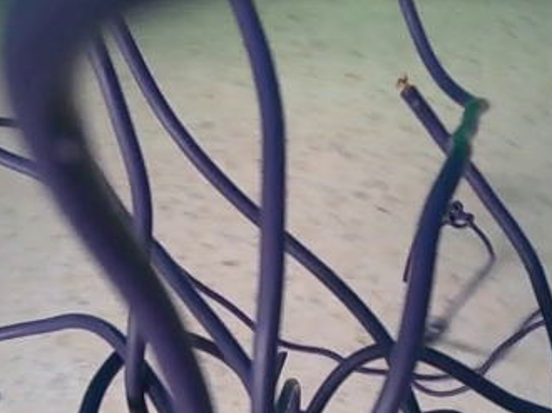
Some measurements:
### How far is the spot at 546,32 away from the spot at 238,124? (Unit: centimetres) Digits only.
14.1

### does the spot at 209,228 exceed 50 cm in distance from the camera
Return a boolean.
False

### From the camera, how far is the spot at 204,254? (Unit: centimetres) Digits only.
31.3

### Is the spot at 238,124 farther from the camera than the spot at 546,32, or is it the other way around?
spot at 238,124

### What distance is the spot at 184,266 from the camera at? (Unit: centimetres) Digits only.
31.8

